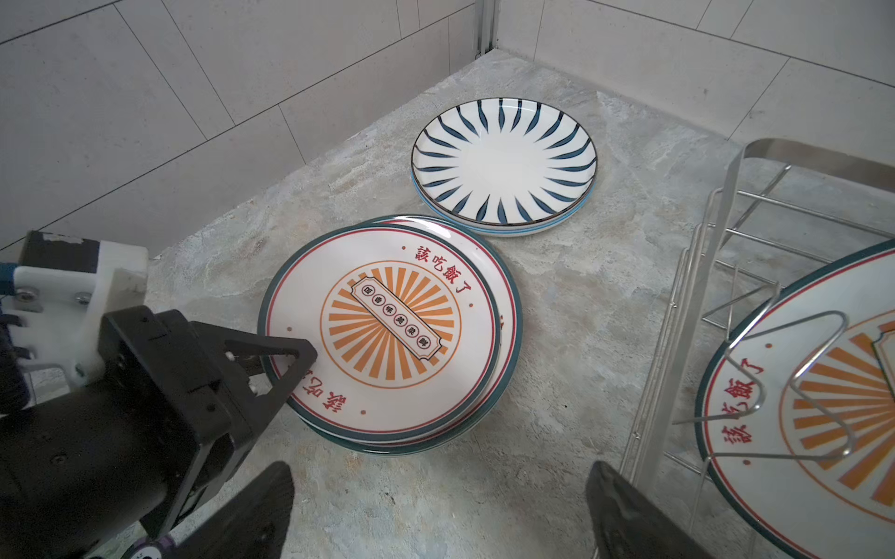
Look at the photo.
Is it a move to the right to line the TCP up with the striped plate seen at (505, 156)?
Yes.
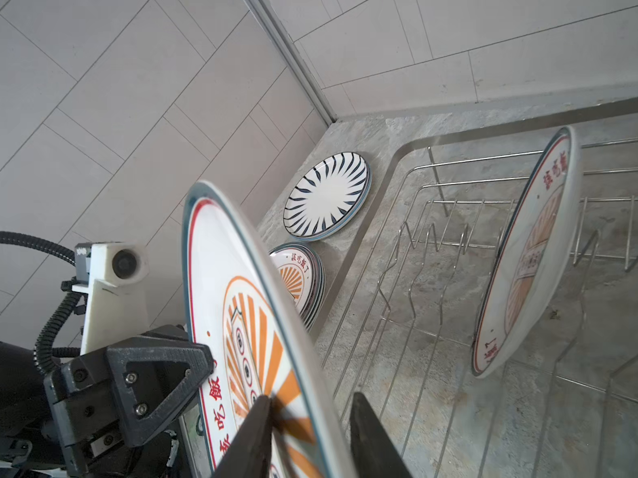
Is it a move to the right to line the TCP up with the dish rack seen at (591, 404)?
Yes.
